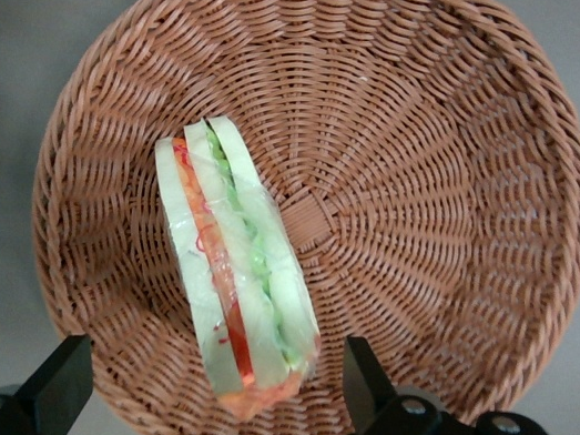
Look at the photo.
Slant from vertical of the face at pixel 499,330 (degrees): 30°
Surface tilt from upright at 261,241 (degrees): 43°
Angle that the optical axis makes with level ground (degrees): 81°
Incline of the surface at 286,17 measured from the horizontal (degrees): 59°
